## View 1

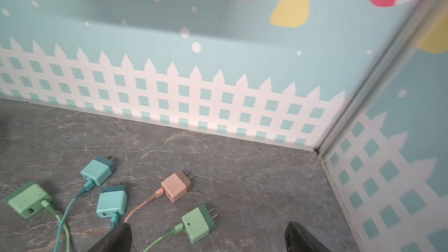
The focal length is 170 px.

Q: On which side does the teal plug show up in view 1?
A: Left
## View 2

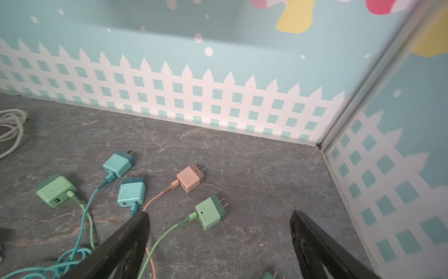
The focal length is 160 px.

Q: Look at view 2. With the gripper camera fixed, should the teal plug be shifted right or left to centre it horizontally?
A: Right
